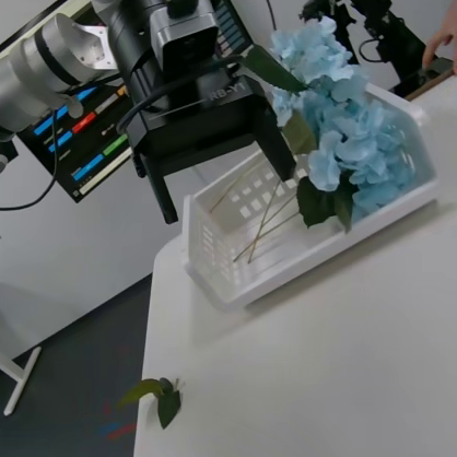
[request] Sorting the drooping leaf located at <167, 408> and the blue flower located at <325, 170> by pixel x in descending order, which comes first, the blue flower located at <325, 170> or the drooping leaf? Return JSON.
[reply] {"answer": "the blue flower"}
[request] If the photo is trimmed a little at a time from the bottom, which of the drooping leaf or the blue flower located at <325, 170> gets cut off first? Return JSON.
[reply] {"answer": "the drooping leaf"}
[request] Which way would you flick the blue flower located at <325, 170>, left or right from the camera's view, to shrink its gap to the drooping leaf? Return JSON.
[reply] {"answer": "left"}
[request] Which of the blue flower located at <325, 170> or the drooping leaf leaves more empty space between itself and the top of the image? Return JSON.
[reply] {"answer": "the drooping leaf"}
